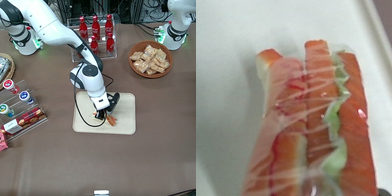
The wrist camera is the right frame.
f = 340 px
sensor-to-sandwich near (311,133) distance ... 4.6 inches.
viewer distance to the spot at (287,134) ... 4.7 inches.
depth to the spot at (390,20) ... 9.9 inches.
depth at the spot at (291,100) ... 5.3 inches.
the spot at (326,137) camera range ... 4.5 inches.
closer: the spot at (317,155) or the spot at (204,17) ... The spot at (317,155).
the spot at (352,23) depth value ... 9.7 inches.
